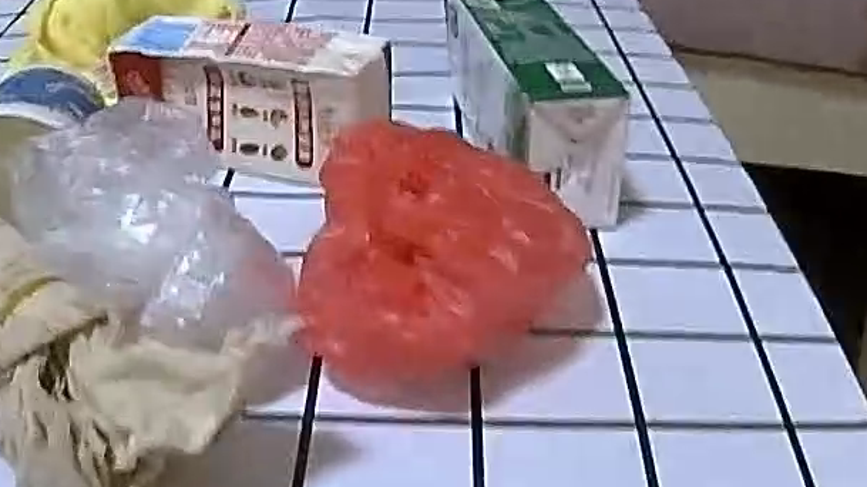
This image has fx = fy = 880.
Prompt: Estimate depth: the red bag. (Unit: centimetres) Leave out the unit.
Response: 22.3

Prompt: the red bag, width
(Unit: centimetres) Leave out the unit.
Response: 6.8

